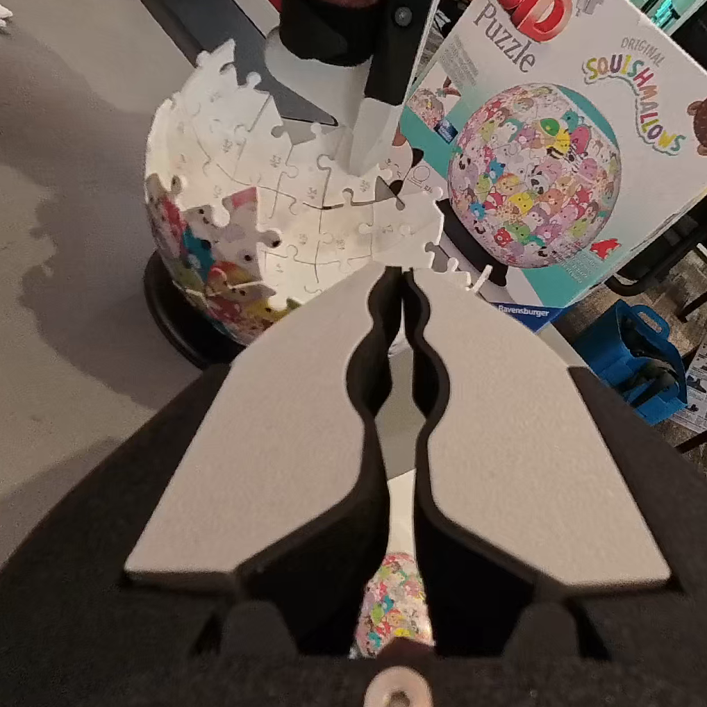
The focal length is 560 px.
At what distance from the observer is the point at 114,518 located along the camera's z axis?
0.241 feet

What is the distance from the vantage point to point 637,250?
0.34m

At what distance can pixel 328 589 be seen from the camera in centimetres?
7.3

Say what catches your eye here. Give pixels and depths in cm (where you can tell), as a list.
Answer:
- puzzle box [568, 142]: 33.6 cm
- black ring stand [178, 315]

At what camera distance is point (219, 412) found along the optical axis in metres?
0.09

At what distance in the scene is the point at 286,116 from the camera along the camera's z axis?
39.7 centimetres

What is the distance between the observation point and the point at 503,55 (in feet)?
1.13

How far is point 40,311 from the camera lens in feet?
0.65

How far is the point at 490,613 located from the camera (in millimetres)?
71

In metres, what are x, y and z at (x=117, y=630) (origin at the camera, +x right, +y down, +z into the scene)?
(-0.024, 0.028, 0.063)
